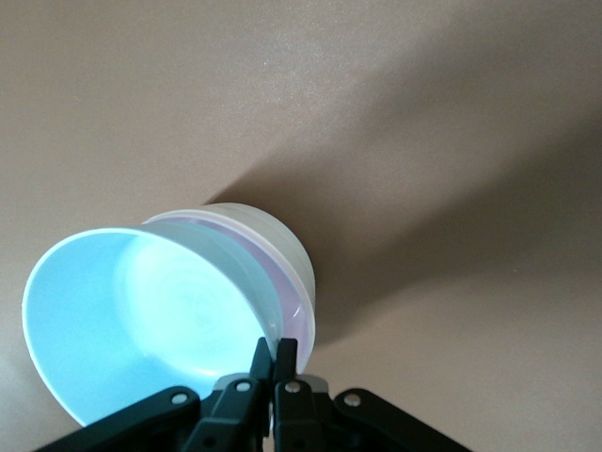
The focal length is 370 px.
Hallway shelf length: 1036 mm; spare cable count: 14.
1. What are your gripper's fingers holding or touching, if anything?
They are at the rim of the nested cup-like bowls.
2. So how far away from us is the white bowl located at column 267, row 234 in this picture, in centimeters?
18.9 centimeters
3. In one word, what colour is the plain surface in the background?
Beige
4. What's the difference between how far point column 42, row 216 is and how far point column 190, row 49 is from the camera, in centimeters?
7.4 centimeters
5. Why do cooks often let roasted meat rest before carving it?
Resting helps the meat keep more of its juices when it is cut.
6. I'd like the distance from the camera to point column 508, row 350. (Unit: centimeters)
21.1 centimeters
7. the depth at the blue bowl located at column 140, row 316, in centimeters?
20.1 centimeters
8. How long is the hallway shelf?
1036 mm
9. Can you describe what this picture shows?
A black gripper is at the rim of a pale blue bowl or cup nested with a whitish one, with a long shadow falling across a plain beige-brown surface.
